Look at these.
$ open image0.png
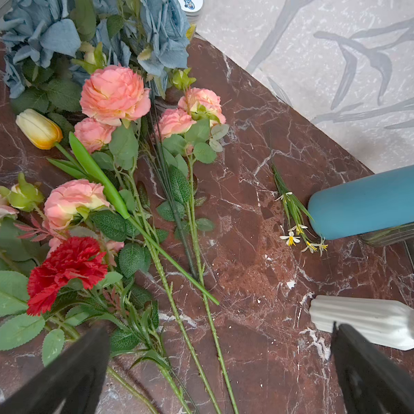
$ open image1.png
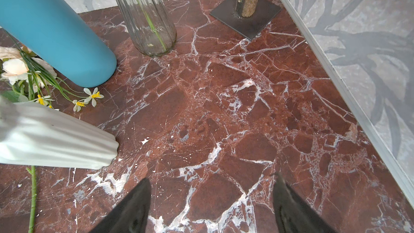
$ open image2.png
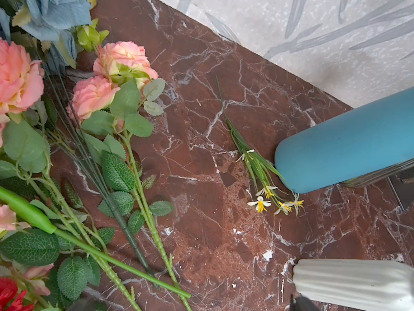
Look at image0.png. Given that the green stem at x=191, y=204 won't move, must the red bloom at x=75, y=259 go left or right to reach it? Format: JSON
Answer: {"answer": "right"}
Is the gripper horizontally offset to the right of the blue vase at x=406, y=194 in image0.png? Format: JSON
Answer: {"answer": false}
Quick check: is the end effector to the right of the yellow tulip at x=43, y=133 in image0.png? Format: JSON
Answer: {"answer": true}
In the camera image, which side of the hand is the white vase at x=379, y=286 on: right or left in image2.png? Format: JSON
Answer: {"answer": "right"}
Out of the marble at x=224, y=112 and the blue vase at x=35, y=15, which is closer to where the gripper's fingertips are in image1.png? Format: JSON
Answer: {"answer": "marble"}
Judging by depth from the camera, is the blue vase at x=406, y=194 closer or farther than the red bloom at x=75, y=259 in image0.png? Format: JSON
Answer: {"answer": "farther"}
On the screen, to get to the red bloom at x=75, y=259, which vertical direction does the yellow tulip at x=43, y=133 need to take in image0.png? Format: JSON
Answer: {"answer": "down"}
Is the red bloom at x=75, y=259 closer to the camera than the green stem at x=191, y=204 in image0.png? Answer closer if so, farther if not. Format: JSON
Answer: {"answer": "closer"}
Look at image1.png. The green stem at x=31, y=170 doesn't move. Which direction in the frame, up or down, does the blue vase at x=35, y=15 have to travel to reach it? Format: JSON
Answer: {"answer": "down"}
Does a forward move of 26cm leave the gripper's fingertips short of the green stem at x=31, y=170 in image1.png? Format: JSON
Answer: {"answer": false}
